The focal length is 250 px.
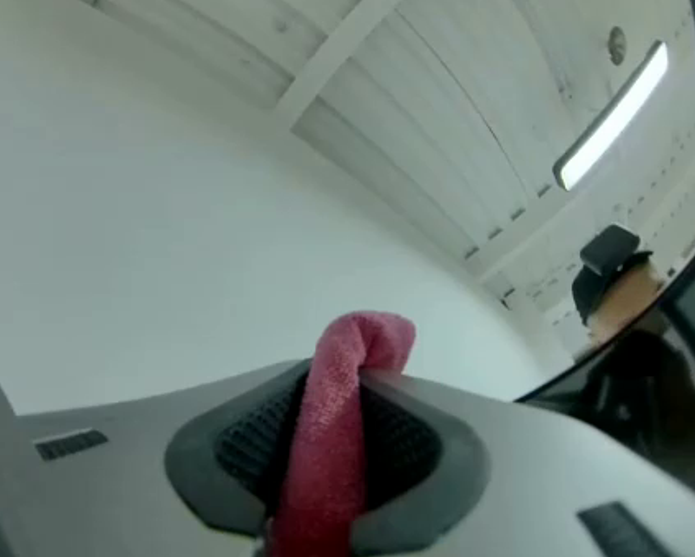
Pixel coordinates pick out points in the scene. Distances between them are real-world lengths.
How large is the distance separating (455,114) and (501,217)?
861mm

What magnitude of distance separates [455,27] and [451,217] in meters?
1.07

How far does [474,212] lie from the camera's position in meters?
1.50

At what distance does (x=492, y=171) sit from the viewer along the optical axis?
1.29 meters

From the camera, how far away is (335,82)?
0.87m

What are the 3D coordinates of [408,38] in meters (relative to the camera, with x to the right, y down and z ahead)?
(0.280, -0.999, 0.753)

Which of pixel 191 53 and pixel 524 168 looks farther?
pixel 524 168

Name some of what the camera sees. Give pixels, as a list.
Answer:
- cloth (329, 482)

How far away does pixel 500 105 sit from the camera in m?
1.00

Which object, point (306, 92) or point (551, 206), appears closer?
point (306, 92)

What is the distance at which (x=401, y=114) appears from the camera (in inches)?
39.68

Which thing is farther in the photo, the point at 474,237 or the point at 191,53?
the point at 474,237

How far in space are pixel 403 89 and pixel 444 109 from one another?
238 millimetres

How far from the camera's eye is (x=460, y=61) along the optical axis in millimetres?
835

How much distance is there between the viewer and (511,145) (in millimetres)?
1174

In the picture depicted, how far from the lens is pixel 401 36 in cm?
74.6

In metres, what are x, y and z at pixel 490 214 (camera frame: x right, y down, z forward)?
(0.978, -0.410, 1.534)

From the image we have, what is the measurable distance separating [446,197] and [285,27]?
122.3cm
